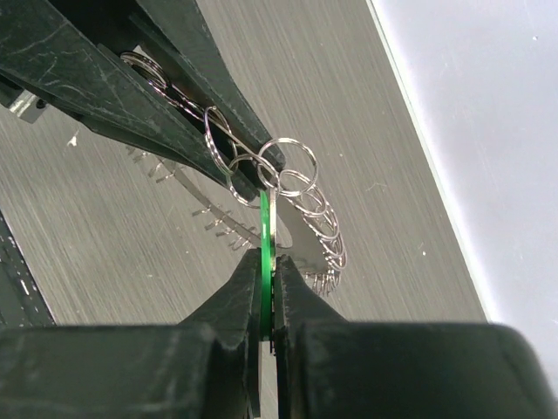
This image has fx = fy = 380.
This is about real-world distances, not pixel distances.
**Question:** Can you measure the point at <367, 211> to the point at <326, 39>?
**Answer:** 32.0 centimetres

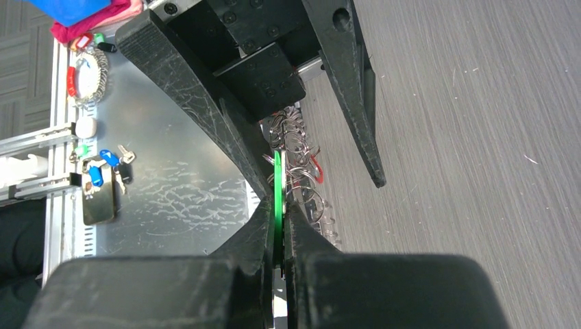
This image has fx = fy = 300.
**Question:** Can you measure the point at <554, 109> to the point at <288, 75>?
**Answer:** 57.5 centimetres

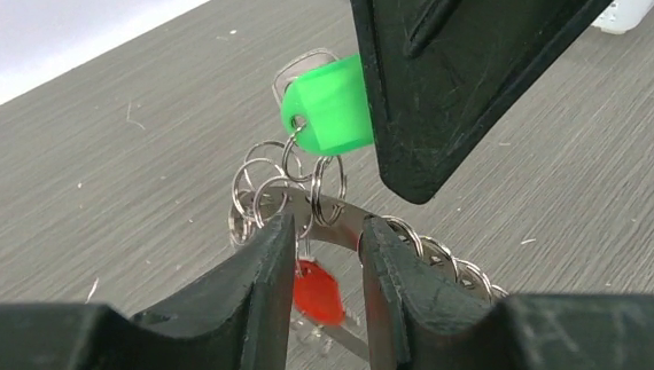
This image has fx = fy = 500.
**Question:** Can you measure the point at <501, 127> to the point at <46, 266>?
**Answer:** 36.6 centimetres

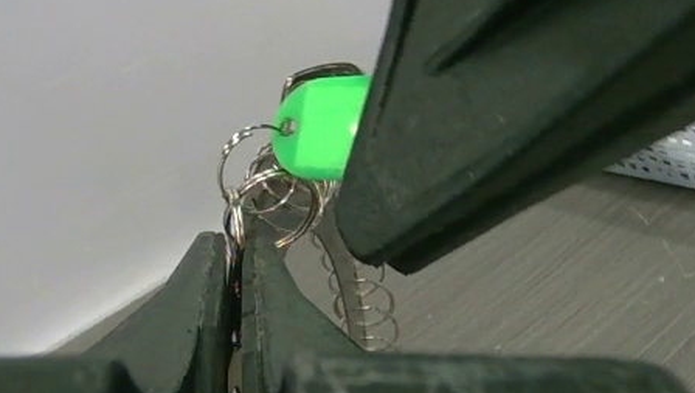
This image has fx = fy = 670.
**Question:** Can you measure the point at <78, 250> to the point at <470, 210>?
**Answer:** 63.1 centimetres

